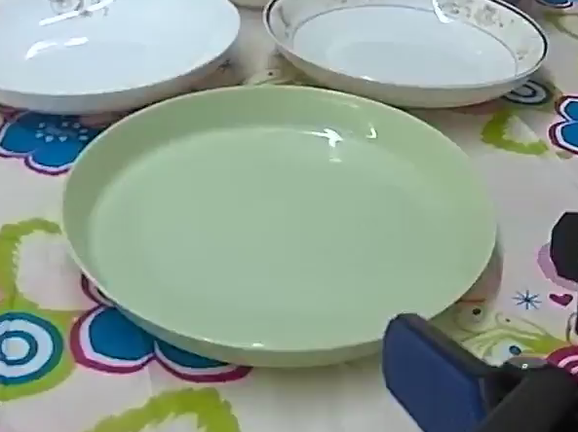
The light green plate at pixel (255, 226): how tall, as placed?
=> 1.7 cm
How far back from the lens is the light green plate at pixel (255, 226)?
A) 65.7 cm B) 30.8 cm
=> B
